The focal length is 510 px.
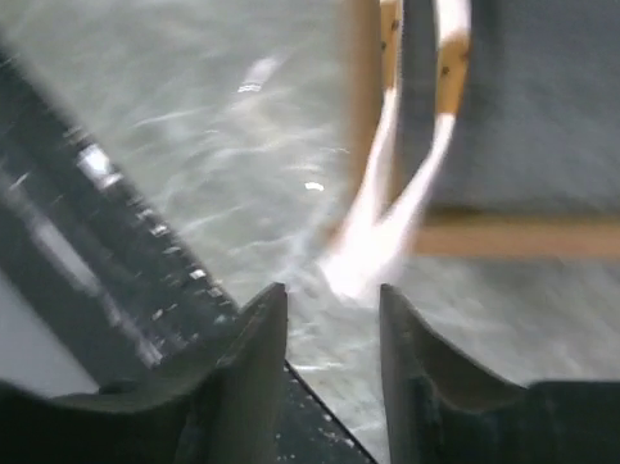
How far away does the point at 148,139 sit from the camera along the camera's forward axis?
325 mm

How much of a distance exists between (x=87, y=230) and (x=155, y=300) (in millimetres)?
66

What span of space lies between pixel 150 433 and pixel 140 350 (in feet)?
1.019

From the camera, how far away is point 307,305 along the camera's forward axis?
0.308m

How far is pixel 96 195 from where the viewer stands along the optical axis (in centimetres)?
34.0

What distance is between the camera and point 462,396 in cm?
6.9

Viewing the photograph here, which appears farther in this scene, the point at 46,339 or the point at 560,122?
the point at 46,339

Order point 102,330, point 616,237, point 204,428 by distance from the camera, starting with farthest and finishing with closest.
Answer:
point 102,330
point 616,237
point 204,428

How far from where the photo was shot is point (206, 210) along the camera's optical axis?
32.0 cm

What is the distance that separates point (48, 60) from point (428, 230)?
26.8 centimetres

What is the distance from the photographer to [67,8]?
33.0cm

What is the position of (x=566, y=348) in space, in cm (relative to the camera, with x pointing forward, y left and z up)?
(26.6, -14.1, -6.4)

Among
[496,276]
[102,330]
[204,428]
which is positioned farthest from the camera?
[102,330]

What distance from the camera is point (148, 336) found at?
0.341m

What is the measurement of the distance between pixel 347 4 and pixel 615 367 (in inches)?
9.75

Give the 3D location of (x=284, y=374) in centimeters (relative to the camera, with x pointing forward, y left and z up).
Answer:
(31.7, 1.6, -8.9)

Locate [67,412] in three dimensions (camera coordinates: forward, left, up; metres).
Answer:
(0.044, 0.020, -0.015)

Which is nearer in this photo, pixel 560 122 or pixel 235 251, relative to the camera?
pixel 560 122

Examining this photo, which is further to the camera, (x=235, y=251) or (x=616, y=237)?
(x=235, y=251)

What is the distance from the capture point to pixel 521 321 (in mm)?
272

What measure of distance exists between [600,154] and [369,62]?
0.433 ft

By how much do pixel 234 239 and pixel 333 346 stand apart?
0.294 feet

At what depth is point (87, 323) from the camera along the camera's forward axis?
35.3cm
